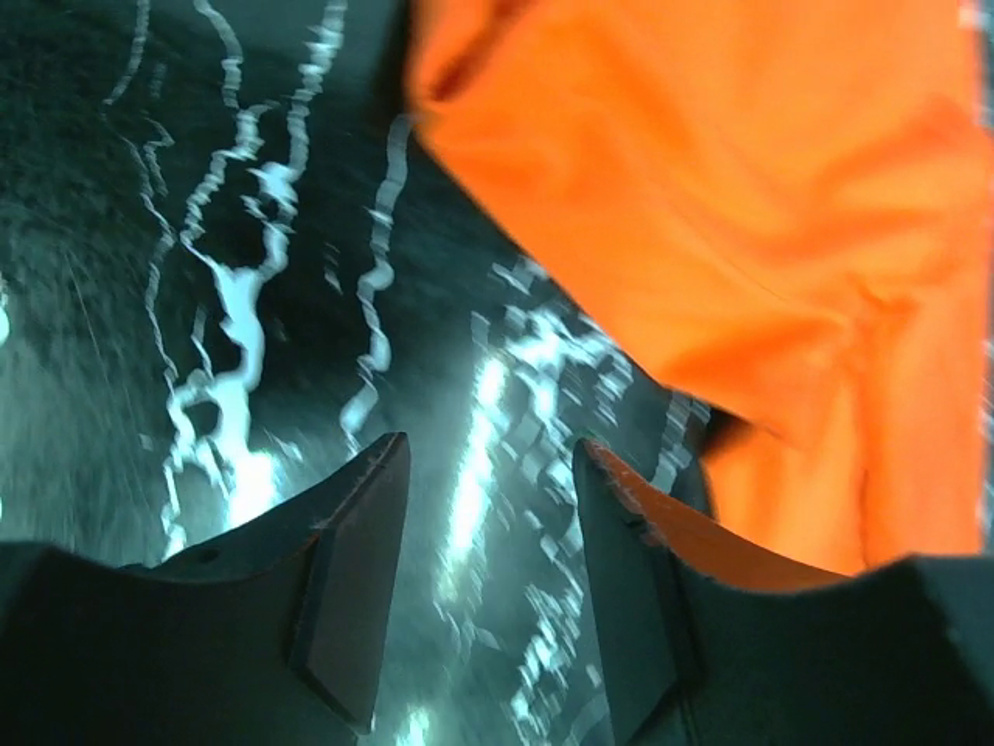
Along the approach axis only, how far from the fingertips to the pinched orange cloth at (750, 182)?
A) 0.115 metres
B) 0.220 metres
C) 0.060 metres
A)
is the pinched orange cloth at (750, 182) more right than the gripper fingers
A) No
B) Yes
B)
